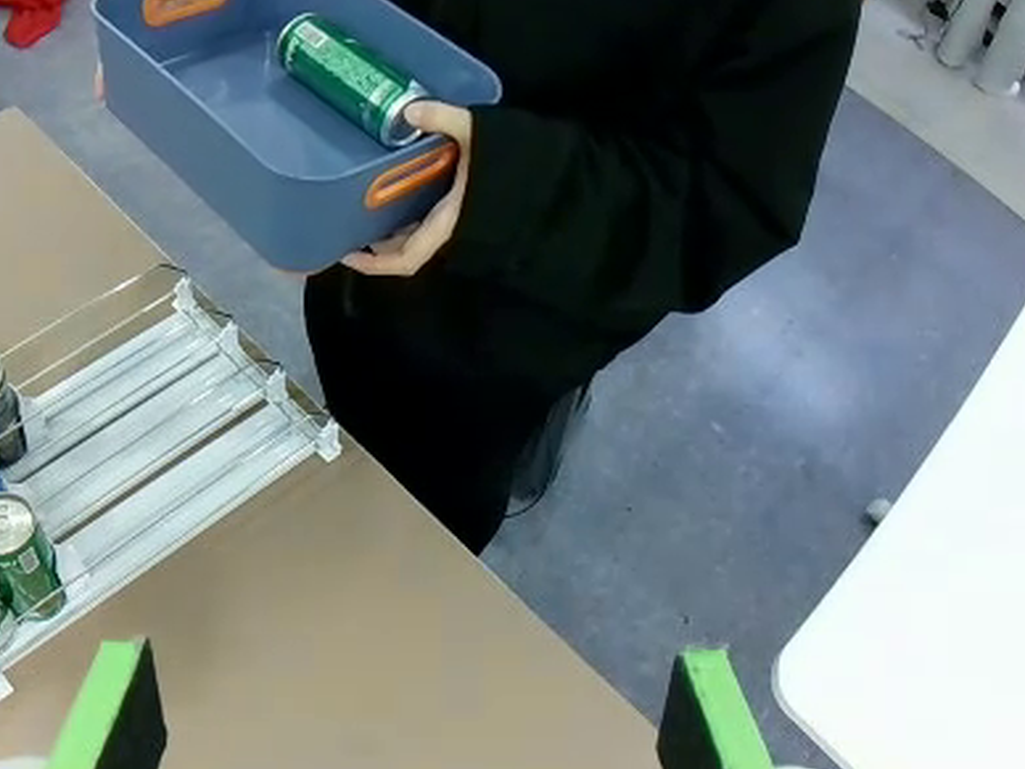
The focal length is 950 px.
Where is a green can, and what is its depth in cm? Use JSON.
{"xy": [347, 77], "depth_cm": 69.2}
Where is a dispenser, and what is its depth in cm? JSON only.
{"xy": [167, 439], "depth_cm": 85.8}
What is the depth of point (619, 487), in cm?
192.5
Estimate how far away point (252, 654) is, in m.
0.76
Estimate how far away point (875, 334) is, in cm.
226.1
